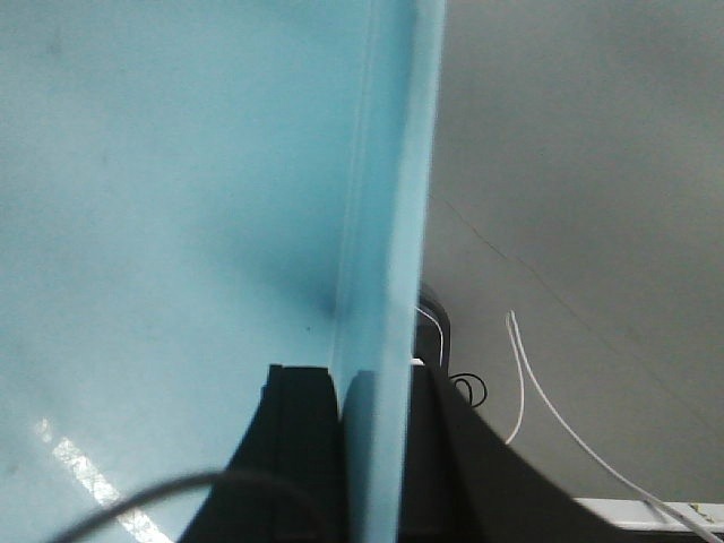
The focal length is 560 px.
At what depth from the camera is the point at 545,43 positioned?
0.984 m

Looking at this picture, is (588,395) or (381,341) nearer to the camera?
(381,341)

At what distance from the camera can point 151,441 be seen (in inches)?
6.59

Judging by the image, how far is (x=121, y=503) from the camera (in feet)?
0.555

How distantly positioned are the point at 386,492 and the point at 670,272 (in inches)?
48.40

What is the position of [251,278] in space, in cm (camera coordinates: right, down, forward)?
(-3.3, 0.8, 16.9)

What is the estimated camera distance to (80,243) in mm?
165

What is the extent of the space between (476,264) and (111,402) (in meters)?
0.881

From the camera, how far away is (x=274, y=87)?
0.167 metres

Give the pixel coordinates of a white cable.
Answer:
[536,386]

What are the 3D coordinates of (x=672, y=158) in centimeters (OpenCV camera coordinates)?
(61.6, -18.8, 111.0)

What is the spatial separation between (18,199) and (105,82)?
4.4 centimetres

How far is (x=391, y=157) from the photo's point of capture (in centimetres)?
12.0

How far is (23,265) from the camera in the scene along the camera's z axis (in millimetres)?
166

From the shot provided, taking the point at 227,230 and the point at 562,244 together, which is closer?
the point at 227,230

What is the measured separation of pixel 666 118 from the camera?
3.530ft

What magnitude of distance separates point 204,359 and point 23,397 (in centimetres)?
5.3

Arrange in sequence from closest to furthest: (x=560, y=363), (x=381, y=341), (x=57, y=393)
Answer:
(x=381, y=341), (x=57, y=393), (x=560, y=363)
